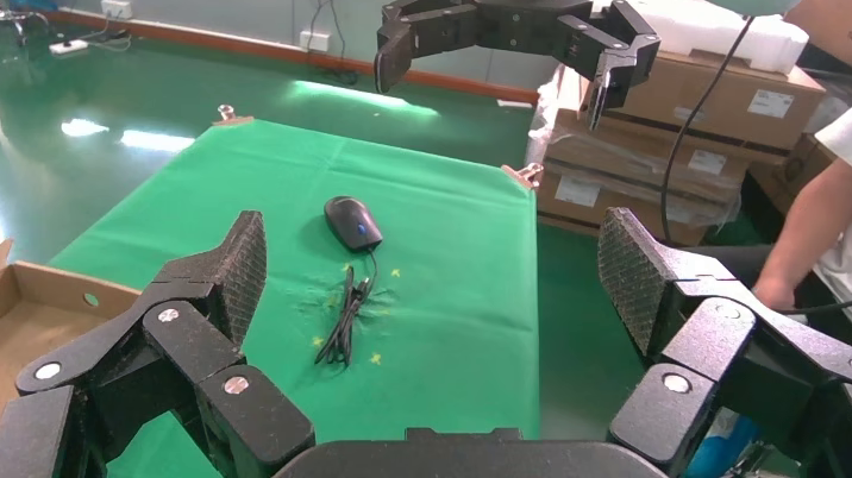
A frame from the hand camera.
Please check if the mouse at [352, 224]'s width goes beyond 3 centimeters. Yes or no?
yes
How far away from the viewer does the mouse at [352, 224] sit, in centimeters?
70.2 centimeters
